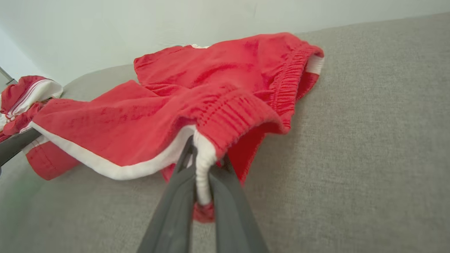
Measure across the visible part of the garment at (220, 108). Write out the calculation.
True size: about 24.1 cm
Opposite edges: (94, 169), (322, 59)
Size in pixels = sqrt((322 - 94)^2 + (169 - 59)^2) = 253 px
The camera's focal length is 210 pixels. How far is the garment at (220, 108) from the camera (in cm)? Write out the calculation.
Distance from the camera = focal length * true size / size in pixels = 210 * 24.1 / 253 = 20.0 cm
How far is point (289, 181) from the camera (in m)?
0.15
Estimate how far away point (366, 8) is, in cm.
38.7
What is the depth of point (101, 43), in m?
0.74
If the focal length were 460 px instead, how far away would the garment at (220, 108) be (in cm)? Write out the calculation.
Distance from the camera = focal length * true size / size in pixels = 460 * 24.1 / 253 = 43.8 cm
